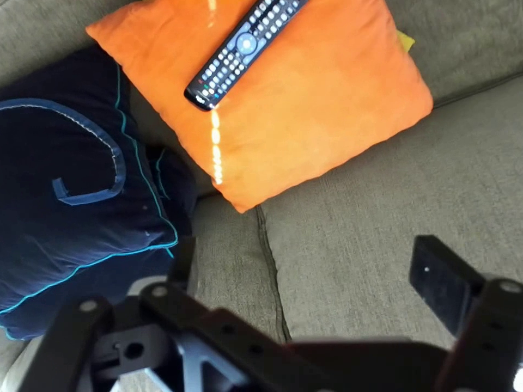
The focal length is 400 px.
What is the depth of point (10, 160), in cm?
64.7
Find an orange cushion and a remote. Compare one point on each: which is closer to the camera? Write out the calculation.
Orange cushion: pixel (329, 93), depth ≈ 57.2 cm
Remote: pixel (269, 15), depth ≈ 51.2 cm
Depths: 51.2 < 57.2
Answer: remote
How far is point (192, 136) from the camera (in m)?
0.640
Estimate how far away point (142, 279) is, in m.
0.722
